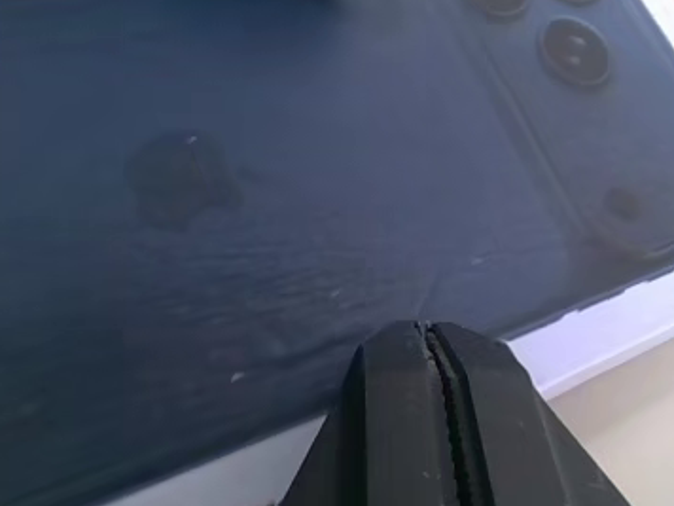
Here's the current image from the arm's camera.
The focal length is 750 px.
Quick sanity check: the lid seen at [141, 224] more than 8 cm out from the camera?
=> Yep.
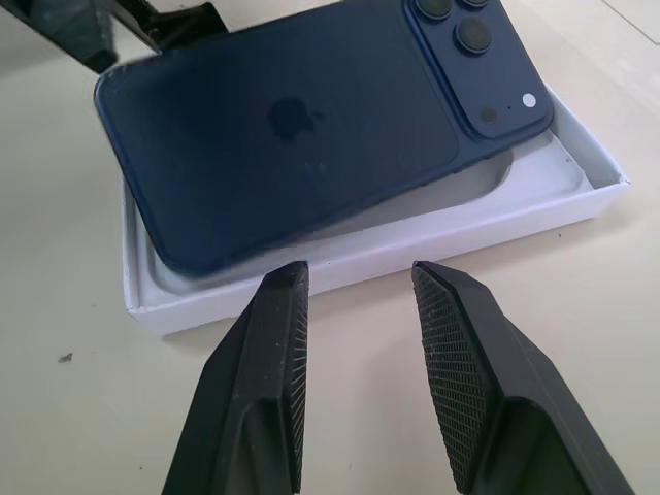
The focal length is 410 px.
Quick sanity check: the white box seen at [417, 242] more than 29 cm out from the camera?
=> Nope.
